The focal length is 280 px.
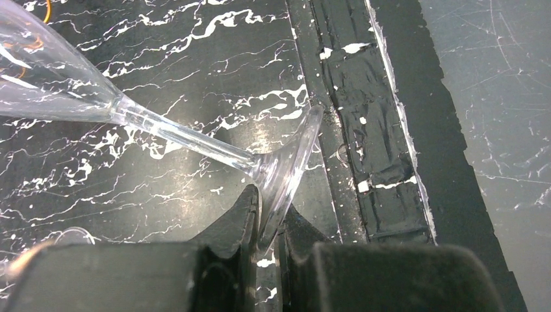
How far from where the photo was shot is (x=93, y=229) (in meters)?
0.369

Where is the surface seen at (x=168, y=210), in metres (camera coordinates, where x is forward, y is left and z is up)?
(0.351, 0.127, -0.064)

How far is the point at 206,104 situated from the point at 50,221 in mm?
275

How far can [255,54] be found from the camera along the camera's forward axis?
0.358 m

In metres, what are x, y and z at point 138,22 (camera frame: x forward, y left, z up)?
(0.403, 0.192, 0.198)

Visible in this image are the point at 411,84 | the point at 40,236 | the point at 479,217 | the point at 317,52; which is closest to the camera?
the point at 479,217

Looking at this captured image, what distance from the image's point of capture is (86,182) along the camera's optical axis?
0.381 m

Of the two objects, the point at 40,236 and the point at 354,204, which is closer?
the point at 354,204

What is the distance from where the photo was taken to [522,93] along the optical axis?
0.947 ft

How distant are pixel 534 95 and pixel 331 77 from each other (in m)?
0.208

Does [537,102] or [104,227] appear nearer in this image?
[537,102]

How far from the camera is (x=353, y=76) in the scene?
1.085ft

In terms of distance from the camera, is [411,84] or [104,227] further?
[104,227]

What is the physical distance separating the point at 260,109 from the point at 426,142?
0.190 metres

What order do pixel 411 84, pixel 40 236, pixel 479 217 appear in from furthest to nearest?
pixel 40 236, pixel 411 84, pixel 479 217

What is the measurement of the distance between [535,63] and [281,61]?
27.1 centimetres

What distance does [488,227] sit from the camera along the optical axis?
0.277 meters

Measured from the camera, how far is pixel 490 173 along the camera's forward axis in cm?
28.3

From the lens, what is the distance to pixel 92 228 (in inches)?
14.54

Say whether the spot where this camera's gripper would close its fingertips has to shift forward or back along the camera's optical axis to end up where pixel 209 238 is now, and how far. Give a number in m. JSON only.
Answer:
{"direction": "back", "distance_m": 0.068}

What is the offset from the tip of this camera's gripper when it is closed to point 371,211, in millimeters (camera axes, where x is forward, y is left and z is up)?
(156, -112, -40)

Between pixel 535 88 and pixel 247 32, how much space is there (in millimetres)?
327

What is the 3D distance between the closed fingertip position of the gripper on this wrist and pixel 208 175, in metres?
0.210

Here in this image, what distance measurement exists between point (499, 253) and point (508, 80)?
0.584 ft

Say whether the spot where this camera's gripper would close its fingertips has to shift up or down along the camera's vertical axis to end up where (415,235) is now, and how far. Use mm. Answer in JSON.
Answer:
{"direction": "down", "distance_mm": 63}

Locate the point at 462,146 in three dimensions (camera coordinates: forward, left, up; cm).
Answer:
(29.2, -20.2, 1.3)

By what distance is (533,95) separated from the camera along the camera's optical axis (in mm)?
286
